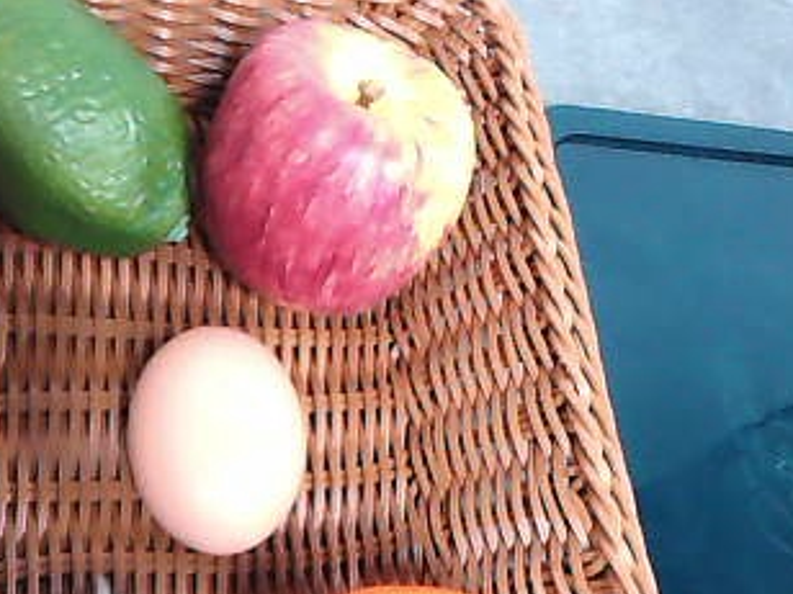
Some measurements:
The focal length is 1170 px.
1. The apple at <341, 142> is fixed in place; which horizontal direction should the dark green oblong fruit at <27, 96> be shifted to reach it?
right
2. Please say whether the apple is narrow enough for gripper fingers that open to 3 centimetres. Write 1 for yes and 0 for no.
0
